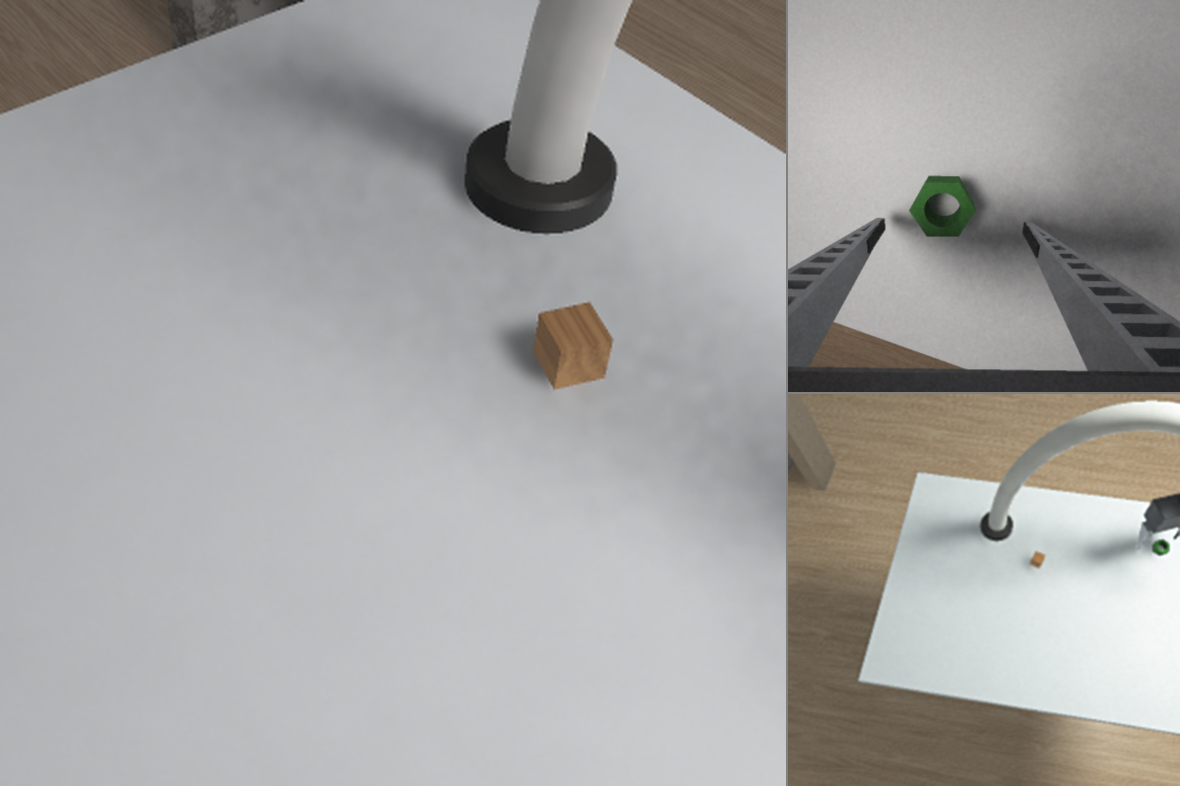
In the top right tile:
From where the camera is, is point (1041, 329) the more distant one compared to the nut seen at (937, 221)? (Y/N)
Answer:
Y
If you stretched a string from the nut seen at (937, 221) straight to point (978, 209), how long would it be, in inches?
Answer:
1.3
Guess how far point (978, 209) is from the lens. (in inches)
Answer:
6.7
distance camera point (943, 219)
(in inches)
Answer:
6.4
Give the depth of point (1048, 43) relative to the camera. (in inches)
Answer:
5.6
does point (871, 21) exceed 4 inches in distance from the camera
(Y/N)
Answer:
Y
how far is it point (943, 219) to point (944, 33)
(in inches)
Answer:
4.7
